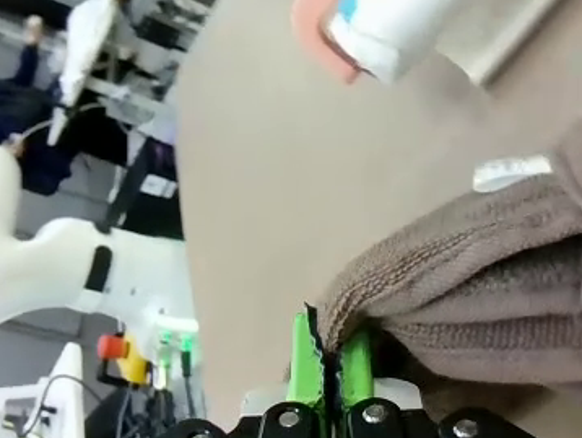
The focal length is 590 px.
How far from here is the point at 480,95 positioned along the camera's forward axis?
30.1cm

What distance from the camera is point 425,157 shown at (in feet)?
1.068

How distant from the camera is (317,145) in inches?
16.72

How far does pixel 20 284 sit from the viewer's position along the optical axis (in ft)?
1.967

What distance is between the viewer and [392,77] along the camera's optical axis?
275mm

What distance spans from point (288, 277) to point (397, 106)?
14.0 centimetres

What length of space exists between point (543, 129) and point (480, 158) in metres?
0.039

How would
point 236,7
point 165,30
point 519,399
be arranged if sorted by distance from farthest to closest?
1. point 165,30
2. point 236,7
3. point 519,399

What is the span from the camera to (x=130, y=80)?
219.4 centimetres

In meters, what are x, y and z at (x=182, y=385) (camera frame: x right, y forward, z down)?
(-0.145, 0.771, 0.223)

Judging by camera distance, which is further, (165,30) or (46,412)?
(165,30)

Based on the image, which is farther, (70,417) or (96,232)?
(70,417)

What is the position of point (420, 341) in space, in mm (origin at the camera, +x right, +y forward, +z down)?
(30, 138, 29)

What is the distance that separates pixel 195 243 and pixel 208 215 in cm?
3.3

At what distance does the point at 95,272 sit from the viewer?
0.664m

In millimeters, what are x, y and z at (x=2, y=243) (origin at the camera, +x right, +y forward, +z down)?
(-311, 592, 30)

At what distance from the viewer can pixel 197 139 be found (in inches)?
24.90

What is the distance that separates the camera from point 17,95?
2342 millimetres

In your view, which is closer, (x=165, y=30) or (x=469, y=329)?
(x=469, y=329)

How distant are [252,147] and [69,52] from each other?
1.928 meters

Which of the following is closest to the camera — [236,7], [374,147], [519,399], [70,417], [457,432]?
[457,432]

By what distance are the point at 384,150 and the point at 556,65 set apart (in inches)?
4.95

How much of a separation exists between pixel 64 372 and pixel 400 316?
980 mm
